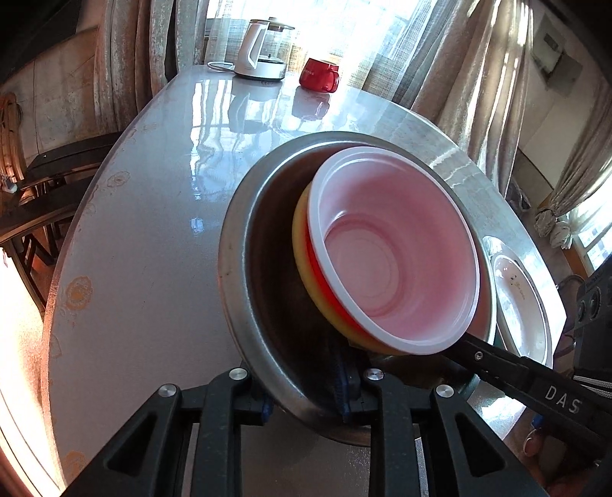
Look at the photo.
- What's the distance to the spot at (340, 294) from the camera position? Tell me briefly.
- The camera is separated from the spot at (340, 294) by 80 mm.
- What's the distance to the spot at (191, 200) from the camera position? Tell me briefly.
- The camera is separated from the spot at (191, 200) by 171 mm.
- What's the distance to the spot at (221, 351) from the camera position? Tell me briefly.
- The camera is separated from the spot at (221, 351) by 119 mm.
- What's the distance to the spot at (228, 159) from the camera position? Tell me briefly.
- The camera is separated from the spot at (228, 159) by 213 mm.
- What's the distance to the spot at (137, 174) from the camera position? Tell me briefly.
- The camera is separated from the spot at (137, 174) by 171 mm.
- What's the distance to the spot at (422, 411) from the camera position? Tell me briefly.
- The camera is separated from the spot at (422, 411) by 60 mm.
